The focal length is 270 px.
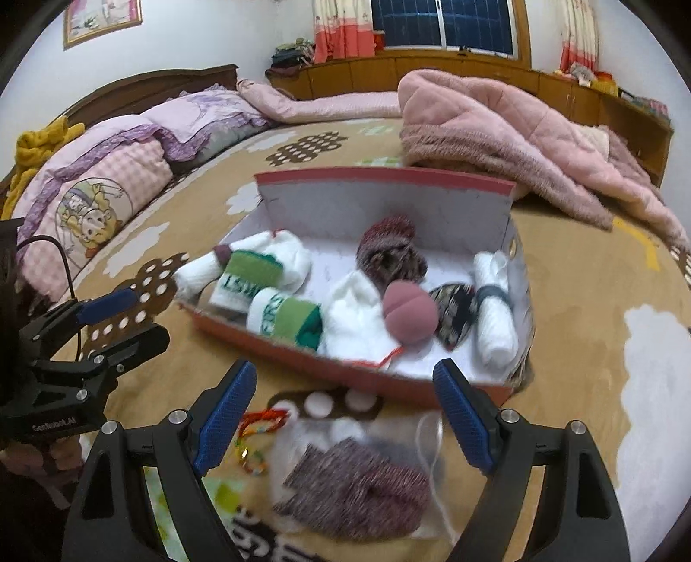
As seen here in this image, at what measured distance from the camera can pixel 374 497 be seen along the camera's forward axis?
0.098 metres

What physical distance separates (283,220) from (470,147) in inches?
10.42

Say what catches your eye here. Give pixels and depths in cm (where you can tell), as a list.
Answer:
- pink ball (408, 316): 17.6 cm
- red-and-yellow braided cord (259, 428)
- clear bag (359, 489)
- red shoe box (389, 203): 24.5 cm
- dark band (493, 292)

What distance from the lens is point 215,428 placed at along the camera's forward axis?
6.8 centimetres

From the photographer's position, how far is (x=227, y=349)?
0.723 ft

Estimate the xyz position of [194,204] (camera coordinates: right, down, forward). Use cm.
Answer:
(-35.6, -20.1, 52.7)

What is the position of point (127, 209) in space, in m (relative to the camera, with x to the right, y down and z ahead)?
(-0.649, -0.242, 0.560)

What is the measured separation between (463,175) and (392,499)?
232 mm

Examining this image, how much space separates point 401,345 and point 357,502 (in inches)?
4.50

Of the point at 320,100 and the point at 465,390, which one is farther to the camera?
the point at 320,100

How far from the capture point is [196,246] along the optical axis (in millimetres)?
379

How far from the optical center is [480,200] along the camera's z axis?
201 mm

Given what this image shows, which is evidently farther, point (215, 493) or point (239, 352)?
point (239, 352)

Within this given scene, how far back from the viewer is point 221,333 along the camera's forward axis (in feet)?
0.685

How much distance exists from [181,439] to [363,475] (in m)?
0.093

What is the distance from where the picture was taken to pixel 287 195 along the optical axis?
28.3 cm

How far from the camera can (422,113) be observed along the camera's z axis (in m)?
0.333

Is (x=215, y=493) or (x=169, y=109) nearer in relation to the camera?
(x=215, y=493)
